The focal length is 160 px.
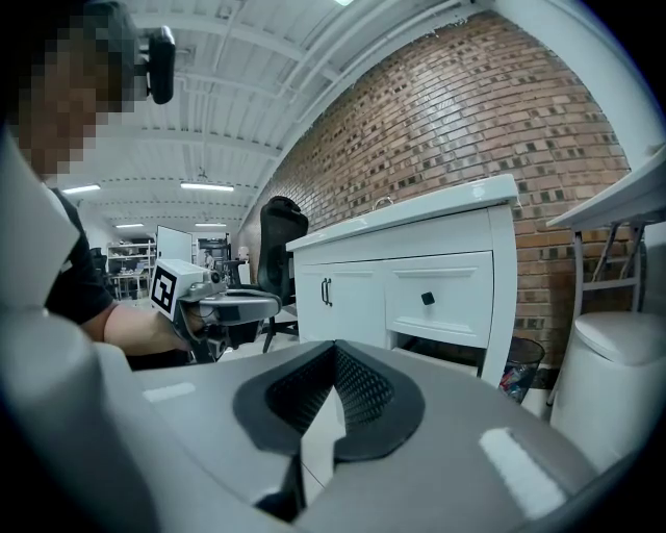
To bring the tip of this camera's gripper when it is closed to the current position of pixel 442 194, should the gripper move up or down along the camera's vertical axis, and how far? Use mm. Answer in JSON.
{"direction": "up", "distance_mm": 207}

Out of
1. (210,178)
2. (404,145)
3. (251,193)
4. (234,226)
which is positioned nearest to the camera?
(404,145)

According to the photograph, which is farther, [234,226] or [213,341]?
[234,226]

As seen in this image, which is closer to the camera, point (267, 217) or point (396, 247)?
point (396, 247)

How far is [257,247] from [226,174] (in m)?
1.891

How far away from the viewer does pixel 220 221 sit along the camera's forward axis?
399.1 cm

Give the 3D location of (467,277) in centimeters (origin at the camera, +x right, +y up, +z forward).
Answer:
(29.7, -3.0, 28.7)

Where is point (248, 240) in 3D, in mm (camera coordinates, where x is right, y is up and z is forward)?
(-2318, 616, 3901)

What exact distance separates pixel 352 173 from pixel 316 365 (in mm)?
1324

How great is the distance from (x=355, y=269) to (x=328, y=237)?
0.165 metres

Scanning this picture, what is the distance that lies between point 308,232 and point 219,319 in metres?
1.598

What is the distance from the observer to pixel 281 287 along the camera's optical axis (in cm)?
107.6

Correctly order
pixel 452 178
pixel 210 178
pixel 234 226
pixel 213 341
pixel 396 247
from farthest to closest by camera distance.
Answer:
pixel 234 226
pixel 210 178
pixel 452 178
pixel 396 247
pixel 213 341

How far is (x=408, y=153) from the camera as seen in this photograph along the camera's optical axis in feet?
2.550

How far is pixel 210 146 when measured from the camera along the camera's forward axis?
197.8cm

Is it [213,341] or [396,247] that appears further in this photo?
[396,247]

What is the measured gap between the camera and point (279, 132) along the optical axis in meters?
2.053

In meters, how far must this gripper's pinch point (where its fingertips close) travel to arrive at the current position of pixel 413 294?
0.367

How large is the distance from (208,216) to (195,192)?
79.5 centimetres

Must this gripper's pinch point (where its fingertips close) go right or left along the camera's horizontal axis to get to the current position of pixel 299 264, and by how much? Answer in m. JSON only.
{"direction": "left", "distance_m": 0.199}

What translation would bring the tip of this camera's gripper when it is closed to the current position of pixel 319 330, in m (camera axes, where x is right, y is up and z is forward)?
(-0.068, -0.298, 0.679)

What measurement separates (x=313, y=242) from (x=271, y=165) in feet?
9.907

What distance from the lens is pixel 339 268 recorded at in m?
0.631

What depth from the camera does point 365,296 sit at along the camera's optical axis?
53.3 cm

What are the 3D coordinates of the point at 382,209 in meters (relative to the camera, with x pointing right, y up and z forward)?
(0.135, 0.151, 0.415)

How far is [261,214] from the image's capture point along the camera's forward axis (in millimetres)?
973

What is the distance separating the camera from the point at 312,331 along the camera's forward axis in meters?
0.845
